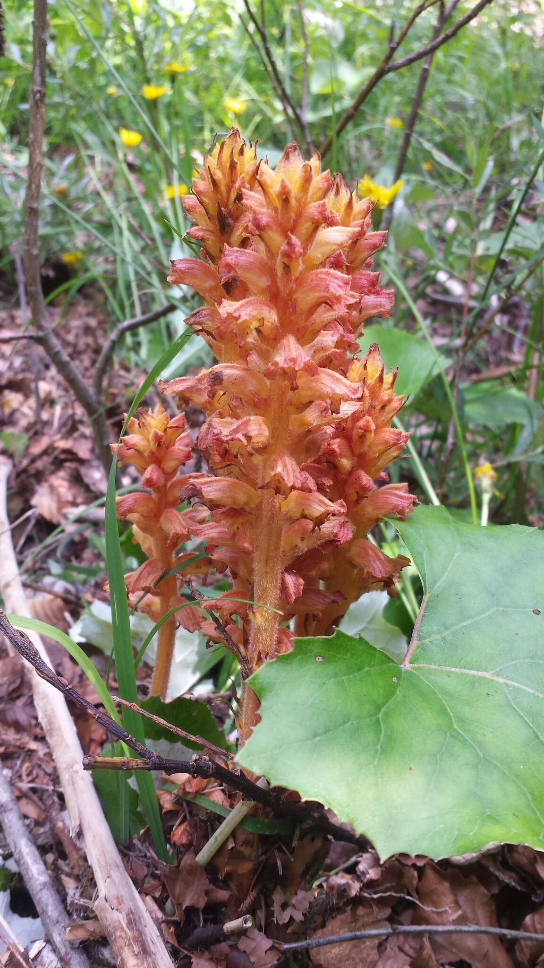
How wide should I open the fingers to get around the orobanche flava plant at (273, 415)?
Answer: ~4.7 inches
Could you estimate how far the large green leaf at (404, 356) is from the camera?
Answer: ~23.3 inches
How long is the orobanche flava plant at (273, 415) please?
Answer: ~10.3 inches
Which one is deeper in the image, the orobanche flava plant at (273, 415) or the hairy stem at (168, 624)?
Answer: the hairy stem
